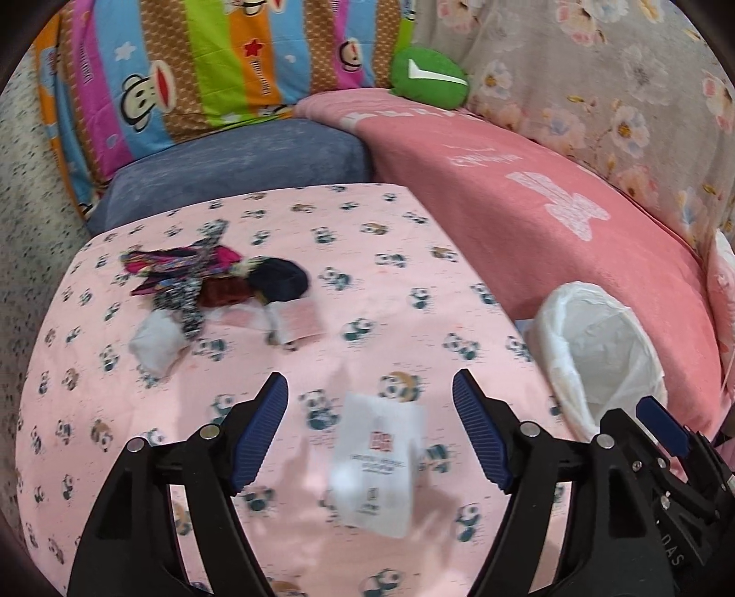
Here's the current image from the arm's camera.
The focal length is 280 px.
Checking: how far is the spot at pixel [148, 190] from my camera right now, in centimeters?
Its depth is about 45.0 cm.
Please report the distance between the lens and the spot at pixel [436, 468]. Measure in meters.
About 0.189 m from the camera.
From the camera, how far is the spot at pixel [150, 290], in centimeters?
The spot at pixel [150, 290] sits about 23.7 cm away.
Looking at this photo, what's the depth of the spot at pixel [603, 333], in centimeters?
Roughly 34.0 cm.
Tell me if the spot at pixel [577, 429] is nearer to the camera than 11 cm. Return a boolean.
False
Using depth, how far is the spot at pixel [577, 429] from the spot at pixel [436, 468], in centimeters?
About 14.8 cm.
